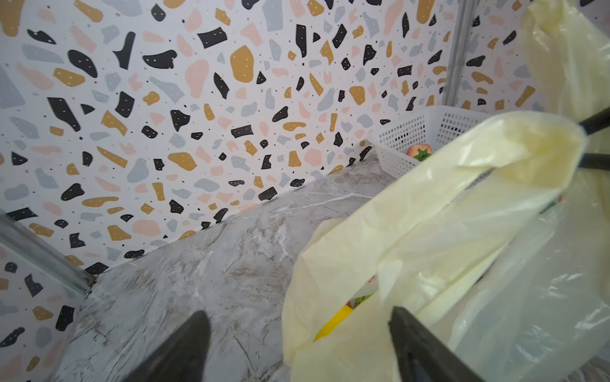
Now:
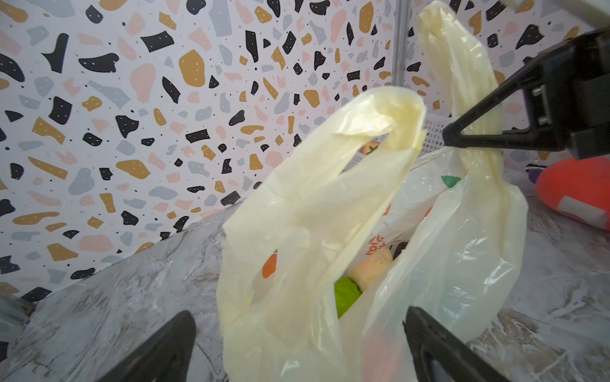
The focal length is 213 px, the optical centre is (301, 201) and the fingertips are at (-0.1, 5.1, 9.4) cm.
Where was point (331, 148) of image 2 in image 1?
[449, 180]
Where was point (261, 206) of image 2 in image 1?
[353, 238]
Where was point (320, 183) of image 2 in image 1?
[424, 215]
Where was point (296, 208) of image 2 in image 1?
[393, 240]
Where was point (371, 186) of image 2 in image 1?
[500, 227]
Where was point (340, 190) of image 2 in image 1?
[458, 230]
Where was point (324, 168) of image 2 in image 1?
[435, 201]
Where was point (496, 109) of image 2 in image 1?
out of view
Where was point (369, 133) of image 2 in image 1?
[494, 162]
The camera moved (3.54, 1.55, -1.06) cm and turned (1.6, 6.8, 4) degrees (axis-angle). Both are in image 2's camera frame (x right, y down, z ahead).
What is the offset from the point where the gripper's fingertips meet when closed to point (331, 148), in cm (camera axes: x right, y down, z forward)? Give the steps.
Same point in image 1: (449, 180)
Lens distortion: small
Corrected for the turn = (449, 180) rotated by (-1.6, -6.8, -4) degrees = (412, 179)
Shift in x = 412 - 331 = 81 px
Pixels from centre = 412 - 301 = 111 px
Depth = (focal length * move right - pixels from centre * move ahead) / shift = (213 * 3.54 - 111 * (-1.06)) / 81 = (754.02 - (-117.66)) / 81 = 871.68 / 81 = 10.8 cm
Right of the camera ≈ 1.5 cm
Down from the camera ≈ -2.5 cm
From the fingertips = (right, down, depth) - fingertips = (1.5, -2.5, 10.8) - (-0.1, 5.1, 9.4) = (1.6, -7.6, 1.4) cm
Would the fingertips close on that exact spot? no
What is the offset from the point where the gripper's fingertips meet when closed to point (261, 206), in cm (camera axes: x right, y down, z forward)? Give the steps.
Same point in image 1: (353, 238)
Lens distortion: small
Corrected for the turn = (353, 238) rotated by (-1.6, -6.8, -4) degrees = (330, 240)
Shift in x = 330 - 261 = 69 px
Pixels from centre = 330 - 301 = 29 px
Depth = (focal length * move right - pixels from centre * move ahead) / shift = (213 * 3.54 - 29 * (-1.06)) / 69 = (754.02 - (-30.74)) / 69 = 784.76 / 69 = 11.4 cm
Right of the camera = (x - centre x) * depth / focal length = (261 - 301) * 11.4 / 213 = -2.1 cm
Down from the camera = (y - centre y) * depth / focal length = (206 - 201) * 11.4 / 213 = 0.3 cm
From the fingertips = (right, down, depth) - fingertips = (-2.1, 0.3, 11.4) - (-0.1, 5.1, 9.4) = (-2.0, -4.8, 2.0) cm
Would the fingertips close on that exact spot? no
